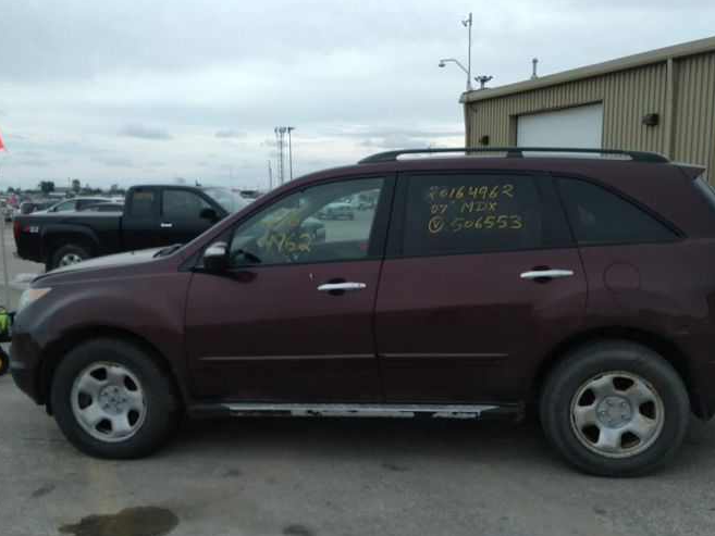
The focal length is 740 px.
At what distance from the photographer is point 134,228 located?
37.0 ft

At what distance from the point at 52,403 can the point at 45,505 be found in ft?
2.46

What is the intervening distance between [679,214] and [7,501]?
12.7ft

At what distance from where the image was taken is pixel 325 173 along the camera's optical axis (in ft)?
14.4

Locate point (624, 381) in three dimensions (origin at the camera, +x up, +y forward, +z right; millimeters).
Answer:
(-610, 3916, 1439)

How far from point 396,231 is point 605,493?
5.89ft

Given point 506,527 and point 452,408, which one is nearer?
point 506,527

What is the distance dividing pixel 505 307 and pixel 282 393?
1362mm

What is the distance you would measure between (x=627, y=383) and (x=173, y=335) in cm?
254

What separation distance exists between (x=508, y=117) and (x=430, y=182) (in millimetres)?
19607

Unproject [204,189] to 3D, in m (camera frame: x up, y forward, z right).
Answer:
(1.17, 11.16, -2.29)

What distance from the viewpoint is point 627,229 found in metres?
3.97

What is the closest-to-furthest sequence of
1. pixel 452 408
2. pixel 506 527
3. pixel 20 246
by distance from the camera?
pixel 506 527 → pixel 452 408 → pixel 20 246

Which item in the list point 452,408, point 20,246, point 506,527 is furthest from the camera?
point 20,246

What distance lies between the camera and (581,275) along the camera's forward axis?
3.88 metres

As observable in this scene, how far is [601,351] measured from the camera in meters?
3.89

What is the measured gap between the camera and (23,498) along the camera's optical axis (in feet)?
12.9

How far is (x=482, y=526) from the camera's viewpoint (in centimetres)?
346

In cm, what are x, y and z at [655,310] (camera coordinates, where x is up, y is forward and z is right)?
(-22, 381, 156)

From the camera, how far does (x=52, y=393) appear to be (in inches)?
173

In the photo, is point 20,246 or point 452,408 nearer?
point 452,408

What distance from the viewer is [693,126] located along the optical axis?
658 inches
